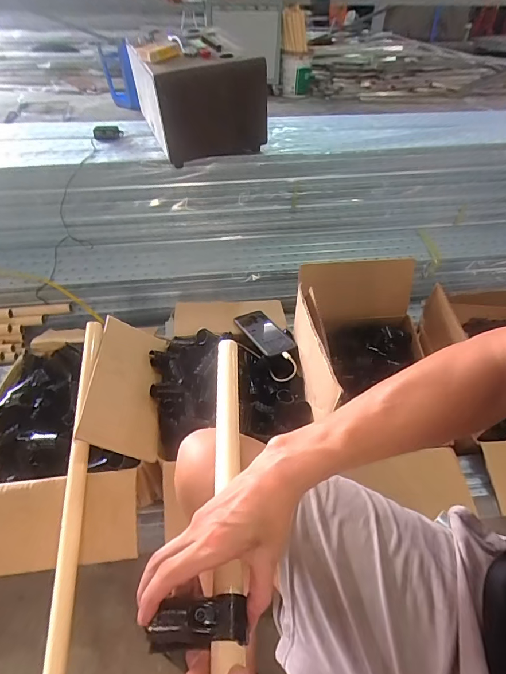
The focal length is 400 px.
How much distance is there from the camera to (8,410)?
741 millimetres

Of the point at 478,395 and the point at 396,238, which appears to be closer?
the point at 478,395

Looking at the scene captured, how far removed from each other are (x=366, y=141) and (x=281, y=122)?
0.262 meters

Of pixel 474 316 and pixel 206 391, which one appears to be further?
pixel 474 316

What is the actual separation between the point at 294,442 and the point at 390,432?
0.086 metres

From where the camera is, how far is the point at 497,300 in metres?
0.953

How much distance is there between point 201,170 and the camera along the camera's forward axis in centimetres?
106.6

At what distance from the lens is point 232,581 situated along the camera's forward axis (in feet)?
1.152

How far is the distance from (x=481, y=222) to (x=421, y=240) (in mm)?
238

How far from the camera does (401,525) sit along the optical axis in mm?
401

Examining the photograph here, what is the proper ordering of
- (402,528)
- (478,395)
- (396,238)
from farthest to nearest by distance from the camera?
(396,238) → (402,528) → (478,395)

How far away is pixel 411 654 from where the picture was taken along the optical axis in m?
0.343

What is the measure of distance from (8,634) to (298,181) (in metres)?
1.216

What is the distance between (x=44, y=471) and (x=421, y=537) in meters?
0.586

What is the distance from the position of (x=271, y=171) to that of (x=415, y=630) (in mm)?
1051

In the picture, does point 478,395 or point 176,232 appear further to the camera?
point 176,232

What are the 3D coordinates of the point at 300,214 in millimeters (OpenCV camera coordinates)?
(143, -369, 1198)

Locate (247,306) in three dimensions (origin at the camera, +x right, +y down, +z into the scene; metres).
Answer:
(-0.013, -0.073, 0.945)

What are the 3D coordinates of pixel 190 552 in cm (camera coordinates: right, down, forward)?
(-4.8, 16.7, 30.8)

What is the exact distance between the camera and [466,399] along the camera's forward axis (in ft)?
1.138

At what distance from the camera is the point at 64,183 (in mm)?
1038

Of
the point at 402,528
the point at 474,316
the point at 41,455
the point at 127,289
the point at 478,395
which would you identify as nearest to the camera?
the point at 478,395

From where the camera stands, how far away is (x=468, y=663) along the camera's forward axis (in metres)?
0.310
